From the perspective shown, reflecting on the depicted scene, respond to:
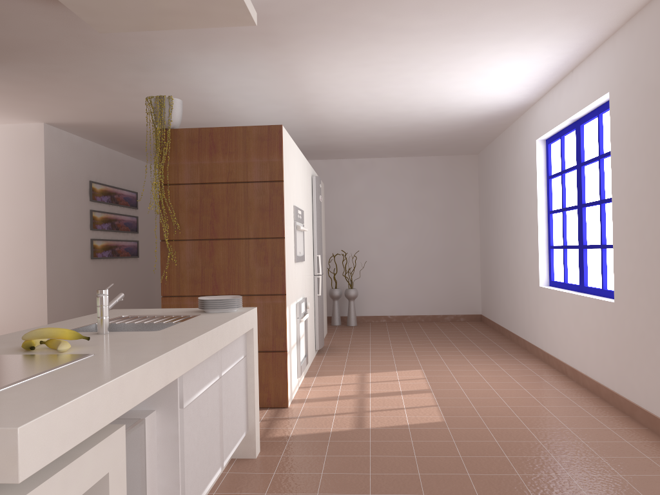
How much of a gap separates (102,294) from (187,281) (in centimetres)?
187

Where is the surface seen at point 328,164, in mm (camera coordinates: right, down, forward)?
(-25, -1277, 8743)

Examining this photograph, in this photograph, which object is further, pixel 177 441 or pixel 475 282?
pixel 475 282

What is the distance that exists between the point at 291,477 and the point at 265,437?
25.2 inches

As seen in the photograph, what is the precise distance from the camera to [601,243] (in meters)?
4.31

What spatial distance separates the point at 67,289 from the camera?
6.34 meters

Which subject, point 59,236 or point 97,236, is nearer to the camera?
point 59,236

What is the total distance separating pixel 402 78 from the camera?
15.4 feet

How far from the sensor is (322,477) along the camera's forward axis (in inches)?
109

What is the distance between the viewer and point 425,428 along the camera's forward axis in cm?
349

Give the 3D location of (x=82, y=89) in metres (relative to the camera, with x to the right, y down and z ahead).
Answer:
(-2.08, -1.32, 4.80)

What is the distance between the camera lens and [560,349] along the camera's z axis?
5.01 m

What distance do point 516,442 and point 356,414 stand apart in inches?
42.0

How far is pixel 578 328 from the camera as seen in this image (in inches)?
180

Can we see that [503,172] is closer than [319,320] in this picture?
No

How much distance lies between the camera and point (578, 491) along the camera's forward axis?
8.39 feet

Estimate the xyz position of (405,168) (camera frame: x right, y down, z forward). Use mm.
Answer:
(1138, -1197, 8664)

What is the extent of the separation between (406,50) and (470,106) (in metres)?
1.82

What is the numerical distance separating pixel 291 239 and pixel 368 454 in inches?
71.1

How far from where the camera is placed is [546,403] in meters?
3.99

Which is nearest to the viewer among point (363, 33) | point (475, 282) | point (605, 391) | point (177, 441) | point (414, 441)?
point (177, 441)

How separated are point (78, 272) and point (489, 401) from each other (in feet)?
15.8

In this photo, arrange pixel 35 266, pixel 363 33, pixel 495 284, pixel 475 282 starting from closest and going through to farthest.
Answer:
1. pixel 363 33
2. pixel 35 266
3. pixel 495 284
4. pixel 475 282
